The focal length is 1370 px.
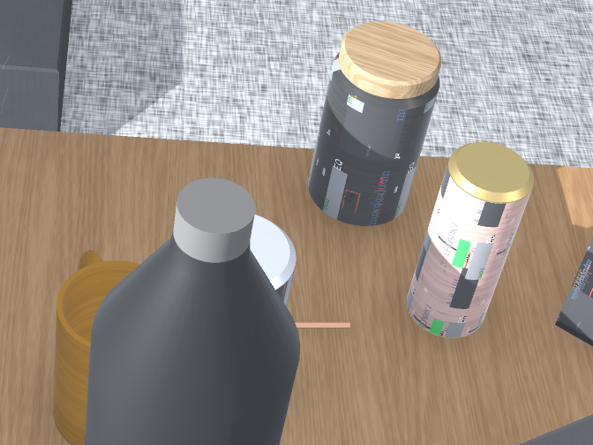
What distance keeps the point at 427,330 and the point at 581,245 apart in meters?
0.157

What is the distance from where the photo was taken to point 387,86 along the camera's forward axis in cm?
87.6

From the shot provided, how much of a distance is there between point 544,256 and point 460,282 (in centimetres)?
13.3

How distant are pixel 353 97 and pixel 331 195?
0.089 m

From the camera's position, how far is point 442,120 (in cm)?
246.3

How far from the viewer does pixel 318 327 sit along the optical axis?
894 mm

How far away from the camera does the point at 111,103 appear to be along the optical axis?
7.757 feet

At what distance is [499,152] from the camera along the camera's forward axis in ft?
2.752

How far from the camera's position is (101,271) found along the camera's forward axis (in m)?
0.778

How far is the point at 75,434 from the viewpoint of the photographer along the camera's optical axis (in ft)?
2.601

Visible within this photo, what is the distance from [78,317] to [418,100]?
265 mm

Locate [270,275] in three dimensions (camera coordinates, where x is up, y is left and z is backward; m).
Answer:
(-0.030, 0.014, -0.755)

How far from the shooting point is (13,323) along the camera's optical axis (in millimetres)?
861

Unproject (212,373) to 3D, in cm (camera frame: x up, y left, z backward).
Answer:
(-5.9, 3.3, -53.6)

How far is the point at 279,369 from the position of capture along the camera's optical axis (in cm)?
55.6

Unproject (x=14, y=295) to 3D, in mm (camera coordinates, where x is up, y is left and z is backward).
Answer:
(-47, 182, -877)
